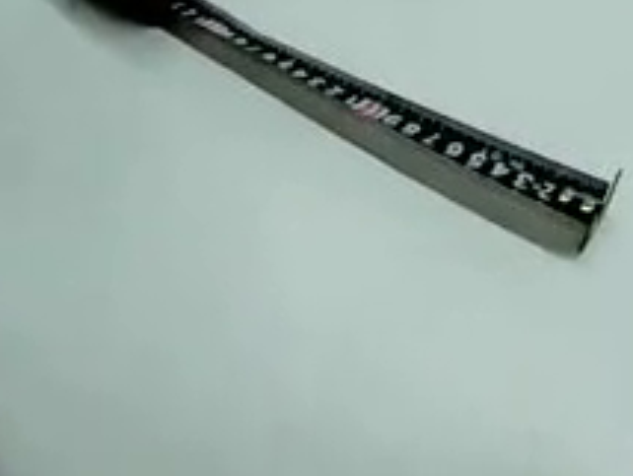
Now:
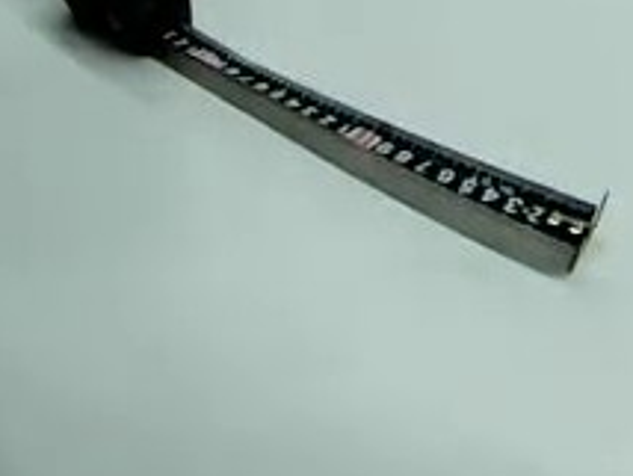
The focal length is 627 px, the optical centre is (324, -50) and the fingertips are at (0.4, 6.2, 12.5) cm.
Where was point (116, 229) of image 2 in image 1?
[116, 198]
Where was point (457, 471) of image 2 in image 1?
[453, 455]
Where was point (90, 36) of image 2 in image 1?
[97, 6]
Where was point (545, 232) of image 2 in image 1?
[556, 208]
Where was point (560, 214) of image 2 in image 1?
[571, 191]
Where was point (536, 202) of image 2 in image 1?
[547, 178]
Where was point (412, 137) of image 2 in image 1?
[421, 109]
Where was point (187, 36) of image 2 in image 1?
[196, 7]
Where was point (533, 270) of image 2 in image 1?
[542, 248]
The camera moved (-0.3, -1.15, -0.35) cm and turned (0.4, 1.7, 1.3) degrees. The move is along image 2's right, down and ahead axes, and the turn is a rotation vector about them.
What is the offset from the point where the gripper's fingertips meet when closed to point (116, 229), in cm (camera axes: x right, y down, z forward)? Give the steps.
Match in image 1: (116, 198)
Lens distortion: too large to triangulate
Depth: about 22.5 cm
Right of the camera: about -8.3 cm
Down from the camera: about 11.2 cm
From the fingertips = (right, down, depth) - fingertips = (-8.3, 11.2, 22.5) - (0.4, 6.2, 12.5) = (-8.7, 5.0, 10.0) cm
Between the fingers? no
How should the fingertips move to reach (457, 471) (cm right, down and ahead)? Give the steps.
Match in image 1: (453, 455)
Lens distortion: too large to triangulate
Depth: about 13.6 cm
Right of the camera: about 4.0 cm
Down from the camera: about 15.6 cm
From the fingertips = (right, down, depth) - fingertips = (4.0, 15.6, 13.6) - (0.4, 6.2, 12.5) = (3.6, 9.4, 1.1) cm
Between the fingers? no
